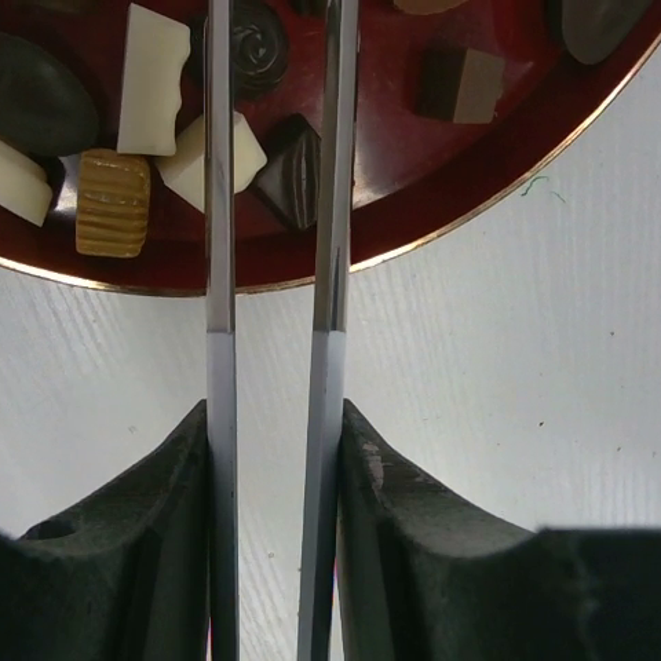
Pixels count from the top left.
1. If the plate at (438, 168) were nudged away from the picture's centre line, which way would it travel, right or left?
right
2. Suppose the lens faces north horizontally: is the plate at (438, 168) more to the west or east of the image centre?
east
